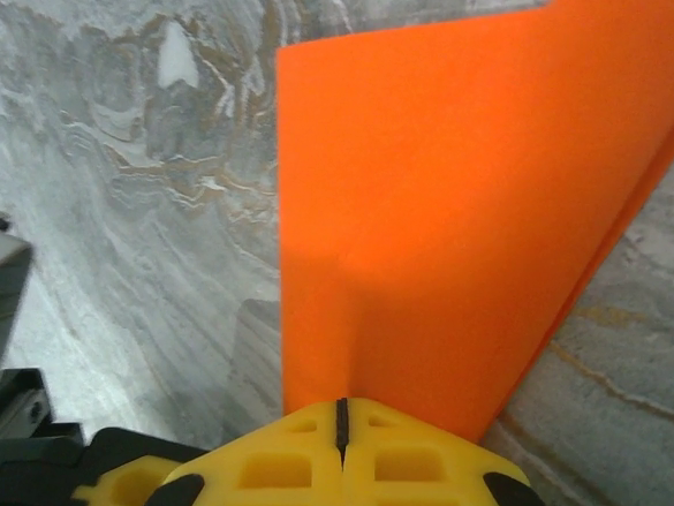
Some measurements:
Input: Nearer to camera: pixel (409, 468), or pixel (186, 75)?
Output: Going with pixel (409, 468).
Input: how far apart the orange paper plane at (452, 184) and pixel (481, 74)
Output: Looks like 1.7 cm.
Input: What's the depth to pixel (54, 201)?
Output: About 21.8 cm.
